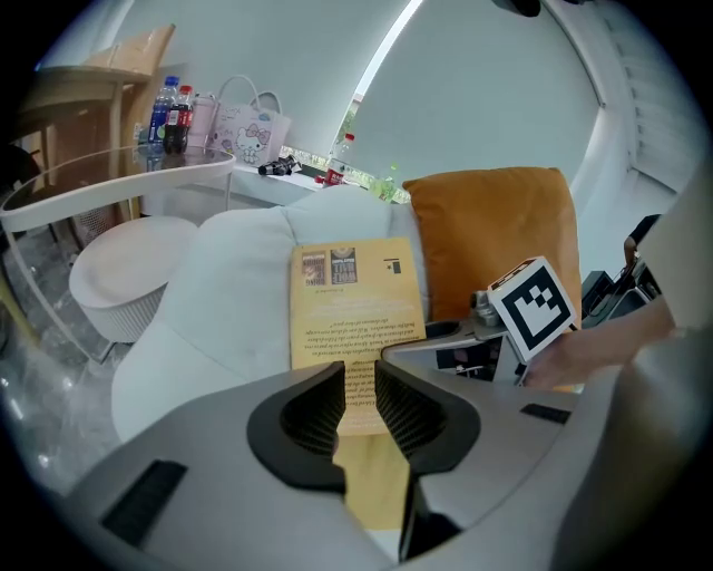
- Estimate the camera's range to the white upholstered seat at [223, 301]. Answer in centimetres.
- 14.7 centimetres
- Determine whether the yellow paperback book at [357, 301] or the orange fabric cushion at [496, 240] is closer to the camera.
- the yellow paperback book
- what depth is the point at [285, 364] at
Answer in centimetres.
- 16.7 centimetres
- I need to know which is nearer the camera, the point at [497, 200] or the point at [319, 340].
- the point at [319, 340]
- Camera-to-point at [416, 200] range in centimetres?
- 32.6 centimetres
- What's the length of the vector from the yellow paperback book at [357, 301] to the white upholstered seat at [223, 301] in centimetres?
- 14.7 centimetres
